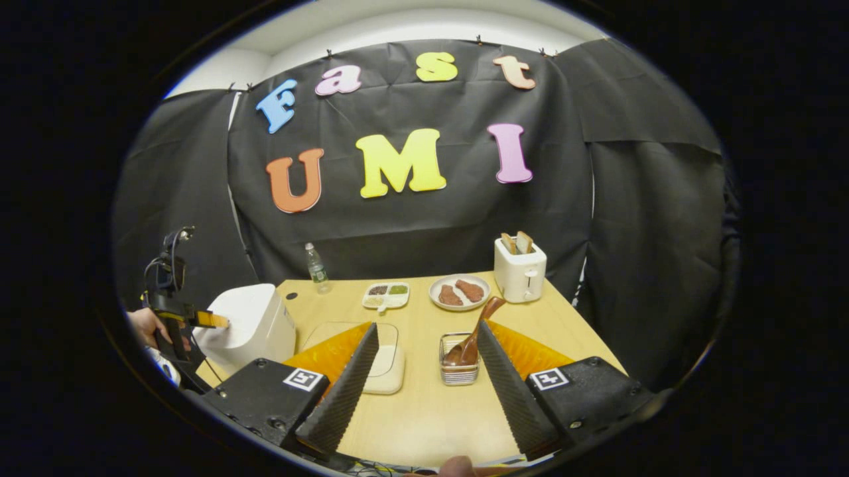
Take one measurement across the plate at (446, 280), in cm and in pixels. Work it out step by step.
Real size ~ 20.2 cm
Edges: (429, 292), (489, 292)
Size in pixels = 489 - 429 = 60 px
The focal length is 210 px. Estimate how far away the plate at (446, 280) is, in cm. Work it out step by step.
Depth = focal length * real size / size in pixels = 210 * 20.2 / 60 = 70.7 cm
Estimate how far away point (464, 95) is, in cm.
73.5
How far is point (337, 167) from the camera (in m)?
0.792
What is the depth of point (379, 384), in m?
0.319
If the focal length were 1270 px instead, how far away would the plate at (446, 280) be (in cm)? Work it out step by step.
Depth = focal length * real size / size in pixels = 1270 * 20.2 / 60 = 427.6 cm
